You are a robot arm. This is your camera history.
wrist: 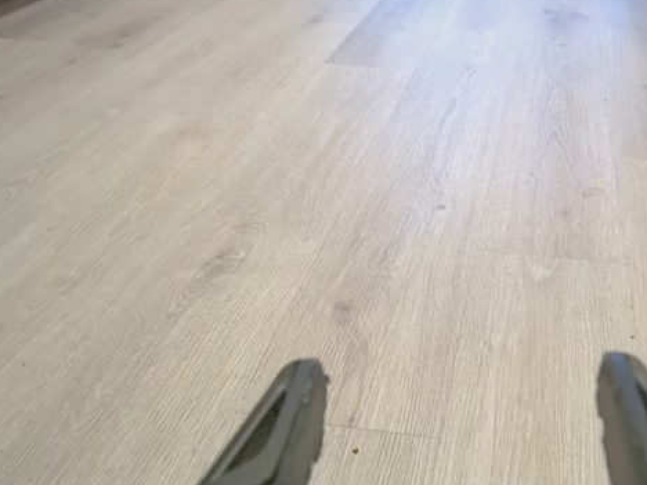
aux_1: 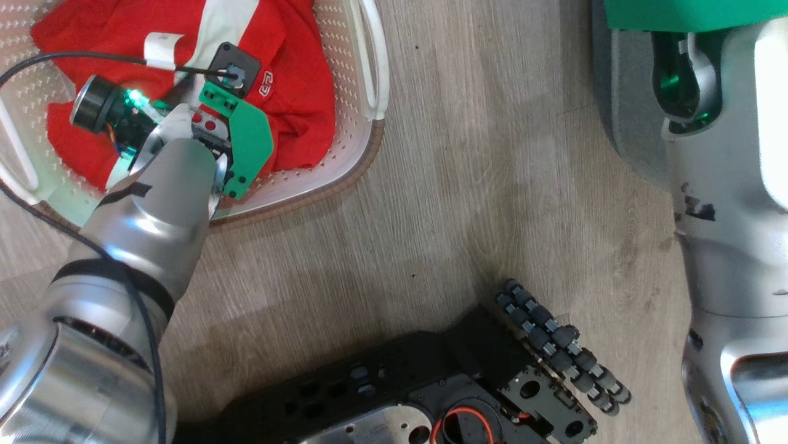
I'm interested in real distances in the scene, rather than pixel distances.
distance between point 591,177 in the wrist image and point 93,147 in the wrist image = 30 inches.
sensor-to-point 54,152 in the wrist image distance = 45 inches.
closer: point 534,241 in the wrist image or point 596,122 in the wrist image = Point 534,241 in the wrist image.
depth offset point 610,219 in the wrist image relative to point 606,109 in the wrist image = -12 inches.
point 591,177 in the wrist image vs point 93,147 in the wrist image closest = Point 591,177 in the wrist image.
